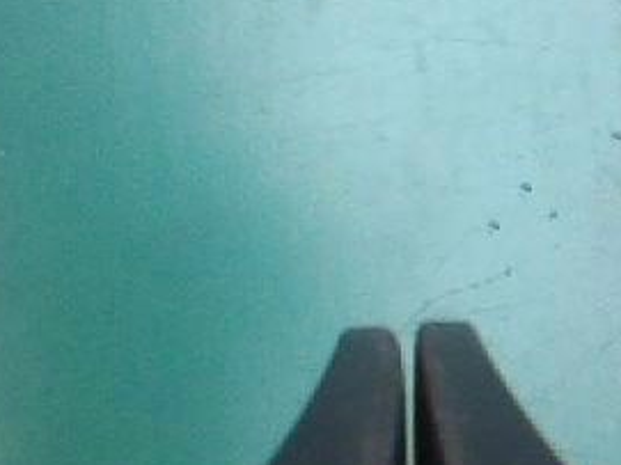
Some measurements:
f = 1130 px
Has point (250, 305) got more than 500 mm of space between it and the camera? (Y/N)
N
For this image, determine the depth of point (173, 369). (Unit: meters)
roughly 0.306 m
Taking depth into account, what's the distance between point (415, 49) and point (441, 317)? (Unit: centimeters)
roughly 7.4 cm
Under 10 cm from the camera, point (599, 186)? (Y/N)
N
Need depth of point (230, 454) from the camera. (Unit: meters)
roughly 0.309 m
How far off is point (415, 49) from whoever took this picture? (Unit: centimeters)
roughly 30.5 cm
